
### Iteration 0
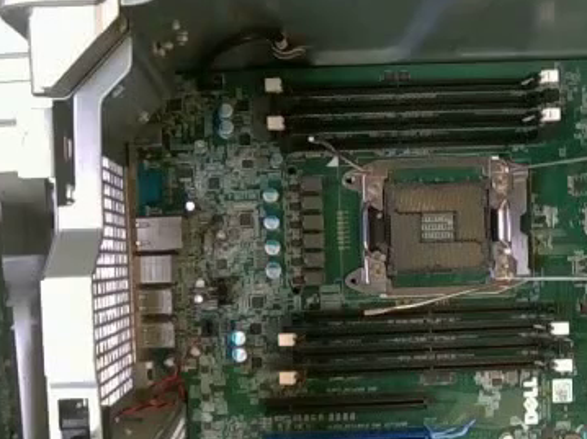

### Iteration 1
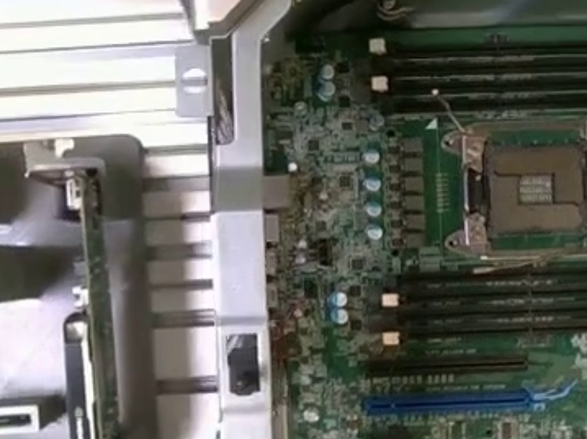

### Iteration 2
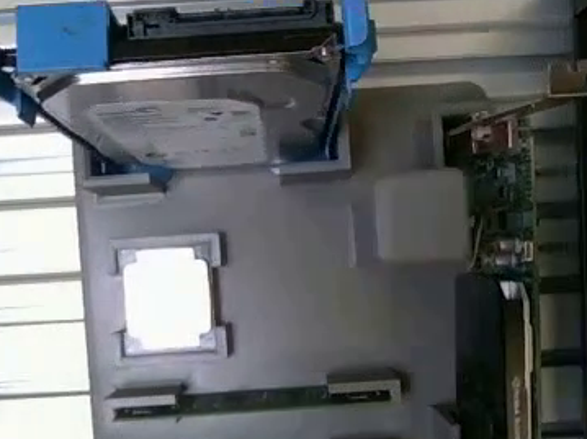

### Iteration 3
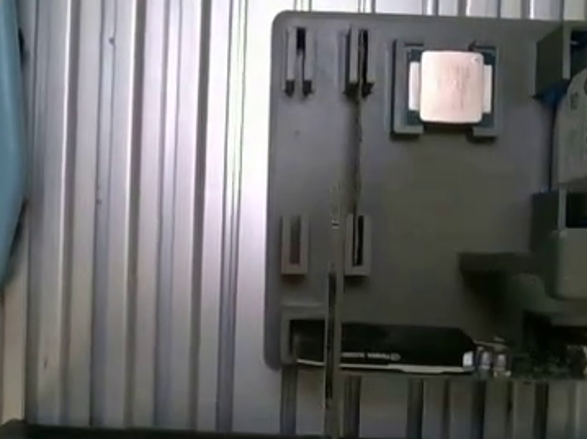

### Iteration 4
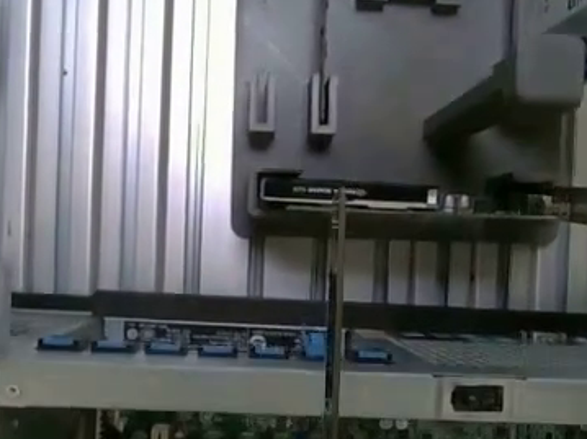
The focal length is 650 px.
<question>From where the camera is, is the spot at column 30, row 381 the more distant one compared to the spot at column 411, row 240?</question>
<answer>no</answer>
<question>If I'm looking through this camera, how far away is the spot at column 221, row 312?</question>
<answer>381 millimetres</answer>
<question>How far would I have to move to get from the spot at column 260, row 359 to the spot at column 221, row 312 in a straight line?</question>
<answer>117 millimetres</answer>
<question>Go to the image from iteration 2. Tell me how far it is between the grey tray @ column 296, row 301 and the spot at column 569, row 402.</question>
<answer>157 millimetres</answer>
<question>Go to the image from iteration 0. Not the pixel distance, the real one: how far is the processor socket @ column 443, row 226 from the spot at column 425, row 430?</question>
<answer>114 millimetres</answer>
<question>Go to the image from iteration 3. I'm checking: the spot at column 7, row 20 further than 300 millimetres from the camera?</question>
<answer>yes</answer>
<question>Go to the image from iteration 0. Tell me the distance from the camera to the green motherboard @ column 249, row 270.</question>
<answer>357 millimetres</answer>
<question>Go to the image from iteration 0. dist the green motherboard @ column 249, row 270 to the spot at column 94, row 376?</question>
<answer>160 millimetres</answer>
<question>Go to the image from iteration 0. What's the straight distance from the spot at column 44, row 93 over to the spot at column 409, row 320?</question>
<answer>224 millimetres</answer>
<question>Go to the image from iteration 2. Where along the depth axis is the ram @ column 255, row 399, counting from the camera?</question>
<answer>326 millimetres</answer>
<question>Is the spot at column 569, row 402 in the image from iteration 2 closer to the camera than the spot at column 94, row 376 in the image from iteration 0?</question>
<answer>no</answer>
